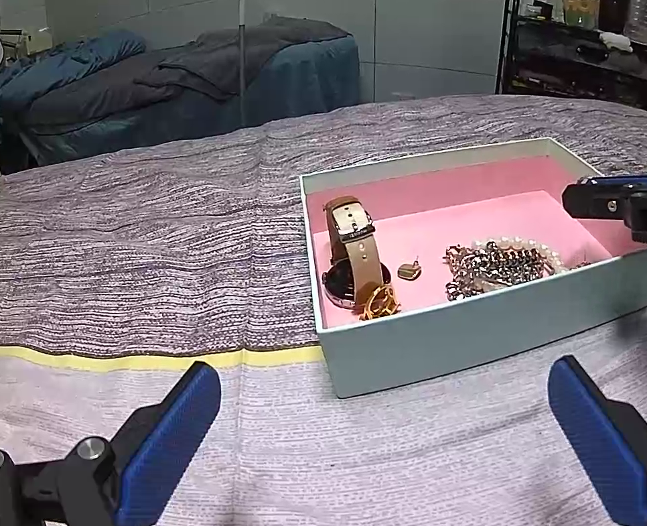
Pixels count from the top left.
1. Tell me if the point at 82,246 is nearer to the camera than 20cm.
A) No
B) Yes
A
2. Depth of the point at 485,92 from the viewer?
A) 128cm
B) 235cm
A
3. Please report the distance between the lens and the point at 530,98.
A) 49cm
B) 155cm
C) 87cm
A
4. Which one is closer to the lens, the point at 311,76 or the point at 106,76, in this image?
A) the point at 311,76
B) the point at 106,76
A
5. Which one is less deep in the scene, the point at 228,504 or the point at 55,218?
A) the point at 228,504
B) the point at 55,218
A
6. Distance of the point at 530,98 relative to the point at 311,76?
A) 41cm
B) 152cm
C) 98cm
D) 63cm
D
